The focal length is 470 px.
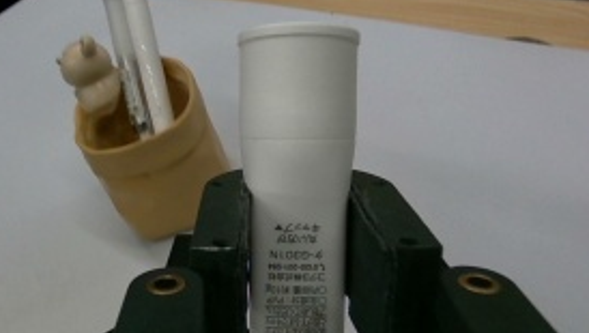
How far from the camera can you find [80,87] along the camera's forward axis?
0.237 meters

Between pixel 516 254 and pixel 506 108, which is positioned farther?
pixel 506 108

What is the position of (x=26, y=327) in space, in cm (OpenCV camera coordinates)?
(-14.6, 8.8, 24.0)

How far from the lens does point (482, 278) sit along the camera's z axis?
72 mm

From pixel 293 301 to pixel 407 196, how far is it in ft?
0.616

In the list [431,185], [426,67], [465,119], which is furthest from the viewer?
[426,67]

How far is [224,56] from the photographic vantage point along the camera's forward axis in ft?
1.284

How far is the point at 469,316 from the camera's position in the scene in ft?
0.207

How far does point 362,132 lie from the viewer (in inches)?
11.99

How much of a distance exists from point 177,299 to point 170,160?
0.166 metres

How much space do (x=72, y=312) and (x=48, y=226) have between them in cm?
7.2

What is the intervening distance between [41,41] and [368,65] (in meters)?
0.347

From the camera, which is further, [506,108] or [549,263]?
[506,108]

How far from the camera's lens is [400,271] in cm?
7.3

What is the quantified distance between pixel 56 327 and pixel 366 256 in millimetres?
220

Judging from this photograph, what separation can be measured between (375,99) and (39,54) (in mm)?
345

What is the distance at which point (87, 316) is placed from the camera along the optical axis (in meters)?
0.240

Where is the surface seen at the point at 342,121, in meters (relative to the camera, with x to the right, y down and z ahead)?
(0.009, -0.008, 0.089)

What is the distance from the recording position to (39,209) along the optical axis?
30.2 cm

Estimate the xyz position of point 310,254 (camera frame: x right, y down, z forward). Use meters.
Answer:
(0.003, 0.017, 0.088)

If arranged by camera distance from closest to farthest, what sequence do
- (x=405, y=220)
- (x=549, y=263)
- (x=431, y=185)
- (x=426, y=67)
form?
1. (x=405, y=220)
2. (x=549, y=263)
3. (x=431, y=185)
4. (x=426, y=67)

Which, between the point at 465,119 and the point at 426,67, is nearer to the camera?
the point at 465,119

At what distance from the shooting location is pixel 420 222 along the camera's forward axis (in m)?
0.081
